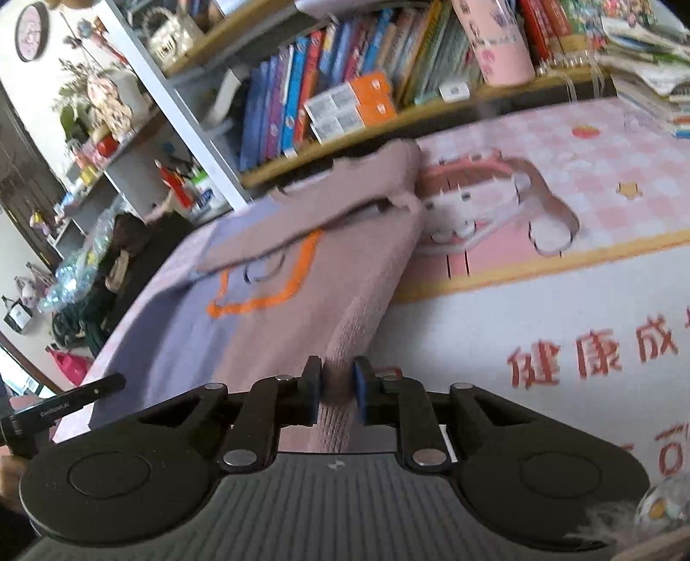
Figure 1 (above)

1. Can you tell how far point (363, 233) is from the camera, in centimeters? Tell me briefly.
26.7 cm or so.
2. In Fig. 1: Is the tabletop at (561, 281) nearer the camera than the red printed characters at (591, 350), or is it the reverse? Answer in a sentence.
The nearer one is the red printed characters.
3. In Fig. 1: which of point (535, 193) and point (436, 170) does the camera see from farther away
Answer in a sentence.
I think point (436, 170).
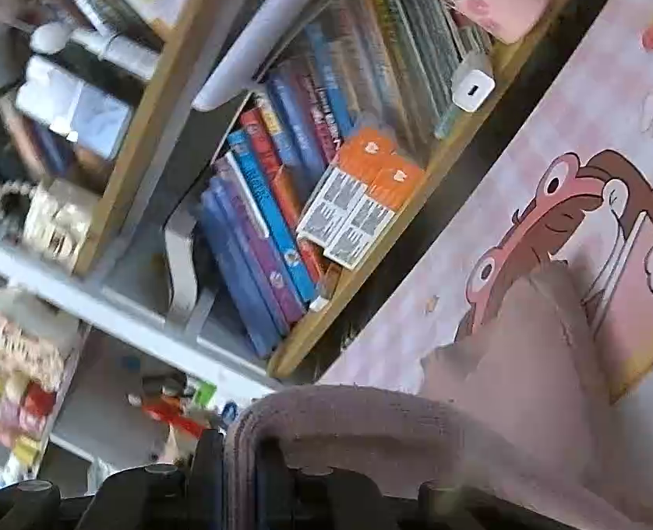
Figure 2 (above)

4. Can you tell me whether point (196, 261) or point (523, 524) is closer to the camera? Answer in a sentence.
Point (523, 524) is closest.
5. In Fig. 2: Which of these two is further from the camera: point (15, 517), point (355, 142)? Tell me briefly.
Probably point (355, 142).
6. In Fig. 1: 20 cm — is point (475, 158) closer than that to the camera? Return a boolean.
false
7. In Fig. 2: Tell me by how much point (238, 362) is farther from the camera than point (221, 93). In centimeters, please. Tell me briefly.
By about 23.5 cm.
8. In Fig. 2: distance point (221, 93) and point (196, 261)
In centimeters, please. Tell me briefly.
approx 25.5 cm
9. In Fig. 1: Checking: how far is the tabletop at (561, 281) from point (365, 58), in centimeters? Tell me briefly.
47.6 cm or so.
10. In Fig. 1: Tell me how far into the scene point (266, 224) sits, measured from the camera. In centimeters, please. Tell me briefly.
Roughly 38.8 cm from the viewpoint.
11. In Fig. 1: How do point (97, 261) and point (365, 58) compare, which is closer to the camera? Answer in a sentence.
That's point (365, 58).
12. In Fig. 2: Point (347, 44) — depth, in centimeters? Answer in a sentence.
It's roughly 58.1 cm from the lens.
